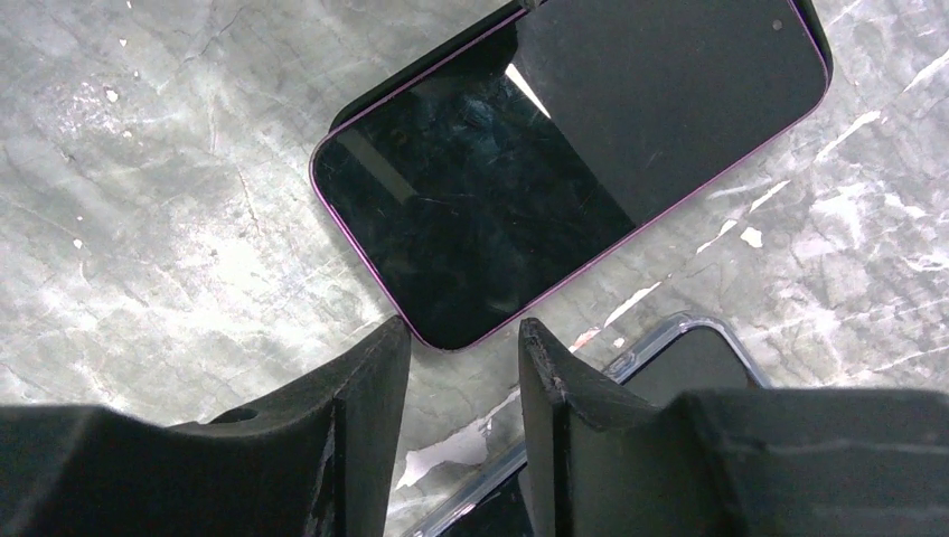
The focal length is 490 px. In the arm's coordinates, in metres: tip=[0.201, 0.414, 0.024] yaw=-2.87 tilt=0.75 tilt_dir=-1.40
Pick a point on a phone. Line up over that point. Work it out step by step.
Phone: at (499, 165)
Where the gripper would land: (463, 321)
Error right in the image ≈ 0.012 m
Error up in the image ≈ 0.050 m
Image right, in the arm's axes = (cos(yaw), sin(yaw)) = (cos(-2.87), sin(-2.87)) = (-0.963, -0.268)
Image up, in the arm's axes = (-sin(yaw), cos(yaw)) = (0.268, -0.963)
Move = error right × image right + error up × image up = 0.012 × (-0.963, -0.268) + 0.050 × (0.268, -0.963) = (0.002, -0.051) m
Target = tip + move = (0.201, 0.414) + (0.002, -0.051) = (0.203, 0.363) m
Length of the move = √(0.002² + (-0.051)²) = 0.051 m
Lined up before the move (within 0.02 m)? 0.051 ≥ 0.02, so no
